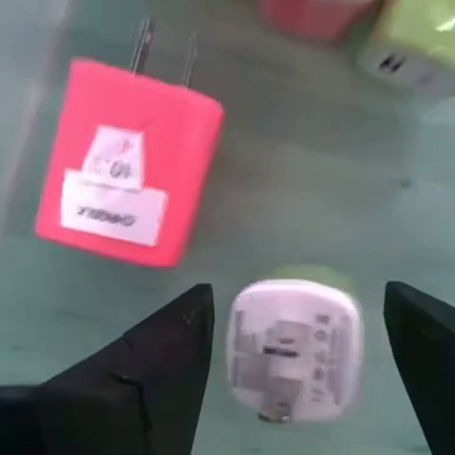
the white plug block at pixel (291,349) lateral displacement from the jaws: Left: 0.5cm.
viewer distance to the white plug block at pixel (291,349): 9.2cm.
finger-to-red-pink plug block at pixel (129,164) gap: 5.6cm.
